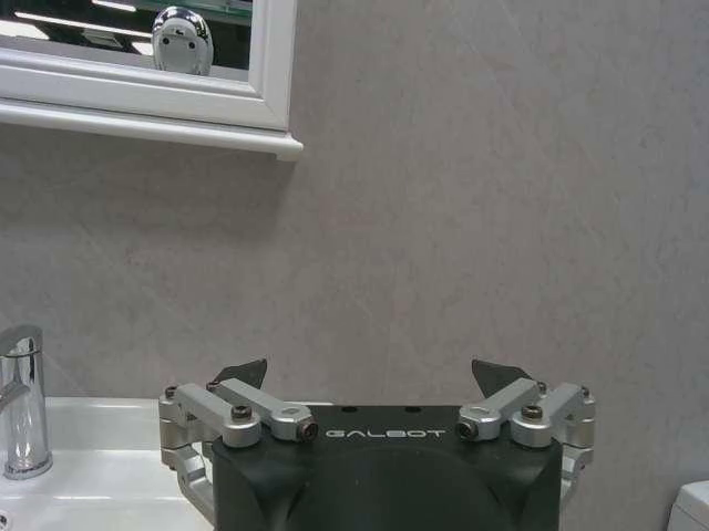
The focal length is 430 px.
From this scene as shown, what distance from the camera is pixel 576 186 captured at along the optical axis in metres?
0.653

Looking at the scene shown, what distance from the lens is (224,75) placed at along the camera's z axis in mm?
491

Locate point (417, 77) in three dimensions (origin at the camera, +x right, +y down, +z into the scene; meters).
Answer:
(0.095, -0.267, 0.594)

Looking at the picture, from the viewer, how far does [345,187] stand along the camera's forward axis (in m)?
0.605

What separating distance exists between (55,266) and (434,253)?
0.522m

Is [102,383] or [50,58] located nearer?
[50,58]

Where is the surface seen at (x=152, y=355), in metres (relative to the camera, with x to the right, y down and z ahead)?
(-0.277, 0.124, 0.599)

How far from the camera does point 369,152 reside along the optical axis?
60.2 centimetres

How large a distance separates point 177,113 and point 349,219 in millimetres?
261

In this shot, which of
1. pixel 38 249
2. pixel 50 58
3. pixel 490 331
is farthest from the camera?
pixel 490 331

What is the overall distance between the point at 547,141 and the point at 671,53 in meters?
0.235

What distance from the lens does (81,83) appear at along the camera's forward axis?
0.438 m

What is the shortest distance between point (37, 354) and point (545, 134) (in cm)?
74.1

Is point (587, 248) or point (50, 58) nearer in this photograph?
point (50, 58)

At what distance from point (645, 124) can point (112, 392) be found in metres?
0.890

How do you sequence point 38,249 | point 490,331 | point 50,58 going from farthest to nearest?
point 490,331, point 38,249, point 50,58

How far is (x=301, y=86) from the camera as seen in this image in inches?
22.60

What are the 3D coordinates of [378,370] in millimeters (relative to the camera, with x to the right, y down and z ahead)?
(45, 157, 656)

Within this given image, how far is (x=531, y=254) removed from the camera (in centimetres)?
66.0

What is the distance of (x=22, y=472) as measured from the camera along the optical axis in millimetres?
514

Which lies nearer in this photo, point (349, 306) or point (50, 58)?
point (50, 58)

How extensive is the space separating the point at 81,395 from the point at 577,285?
762 mm

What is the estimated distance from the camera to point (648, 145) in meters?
0.658
